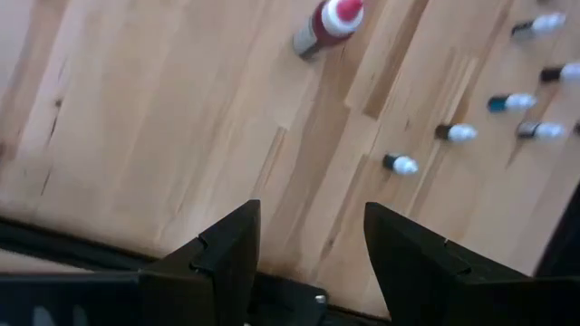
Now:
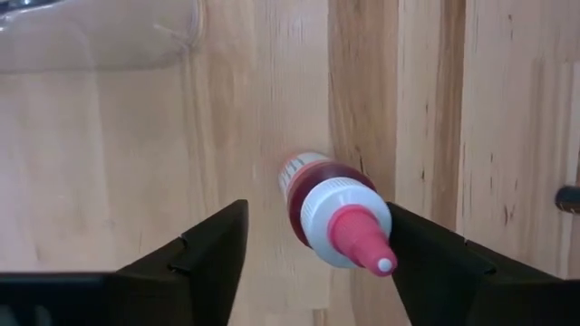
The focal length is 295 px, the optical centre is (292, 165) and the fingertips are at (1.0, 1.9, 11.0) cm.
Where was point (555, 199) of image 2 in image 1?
[435, 130]
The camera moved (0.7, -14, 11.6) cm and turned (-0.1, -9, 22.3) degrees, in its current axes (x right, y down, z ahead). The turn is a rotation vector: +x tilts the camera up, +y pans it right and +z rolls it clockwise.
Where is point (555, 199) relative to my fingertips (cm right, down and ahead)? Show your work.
Same point in image 1: (435, 130)
Lens distortion: small
Corrected for the turn = (435, 130) rotated by (0.1, 9, -22.3) degrees = (469, 61)
Shift in y = 61 - 199 = -138 px
Pixels from centre = 61 - 165 = -104 px
Depth = (focal length · move down - pixels from centre · move ahead) / shift = (295 · (-14) - (-104) · 11.6) / (-138) = (-4130 - (-1206.4)) / (-138) = -2923.6 / (-138) = 21.2 cm
Right of the camera ≈ 19.3 cm
Down from the camera ≈ 2.5 cm
From the fingertips = (right, down, depth) - fingertips = (19.3, 2.5, 21.2) - (1.0, 1.9, 11.0) = (18.3, 0.6, 10.2) cm
Between the fingers? no
